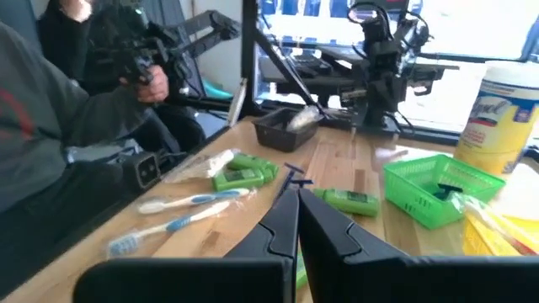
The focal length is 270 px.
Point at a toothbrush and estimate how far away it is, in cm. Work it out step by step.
Pixel: (154, 206)
Endpoints: (138, 209), (248, 193)
Span in the image = √((248 − 138)² + (209 − 193)²) = 111 px
Real span ≈ 16.2 cm
Distance from the camera = focal length × real span ÷ span in the image = 270 × 16.2 ÷ 111 = 39.4 cm
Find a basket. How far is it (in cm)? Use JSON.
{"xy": [463, 178], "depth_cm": 46.0}
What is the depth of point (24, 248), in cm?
53.8
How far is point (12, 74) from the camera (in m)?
0.594
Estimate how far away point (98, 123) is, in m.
0.794
